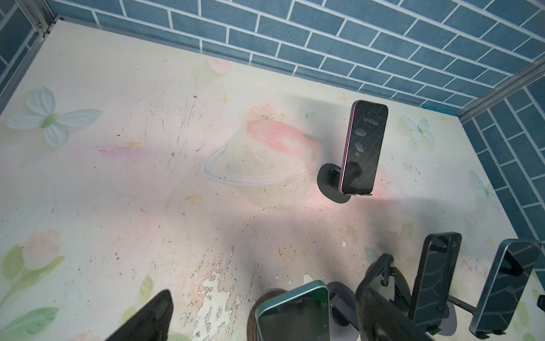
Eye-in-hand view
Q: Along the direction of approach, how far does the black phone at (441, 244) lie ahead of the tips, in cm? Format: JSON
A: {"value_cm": 14}
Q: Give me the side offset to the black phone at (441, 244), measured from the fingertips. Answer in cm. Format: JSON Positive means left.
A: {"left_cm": -25}
